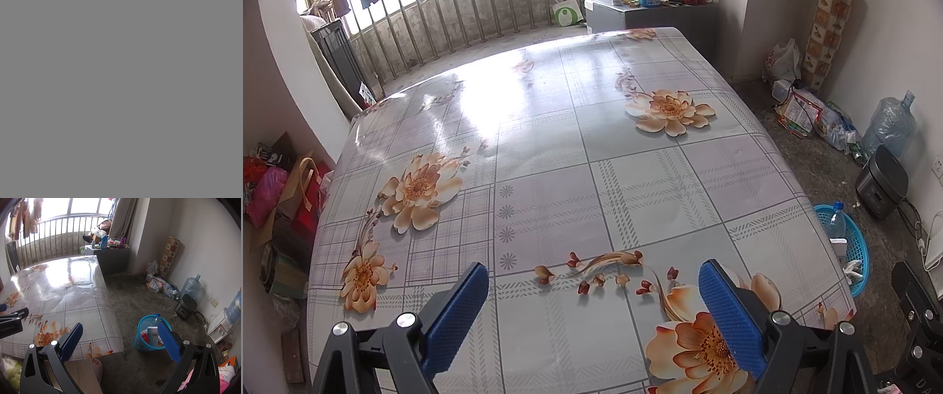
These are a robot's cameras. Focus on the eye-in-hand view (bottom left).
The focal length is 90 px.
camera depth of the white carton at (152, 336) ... 502 millimetres
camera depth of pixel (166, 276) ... 1556 millimetres
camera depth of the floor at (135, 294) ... 1125 millimetres
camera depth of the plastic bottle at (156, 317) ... 601 millimetres
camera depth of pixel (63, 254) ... 1909 millimetres
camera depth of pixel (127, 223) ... 1146 millimetres
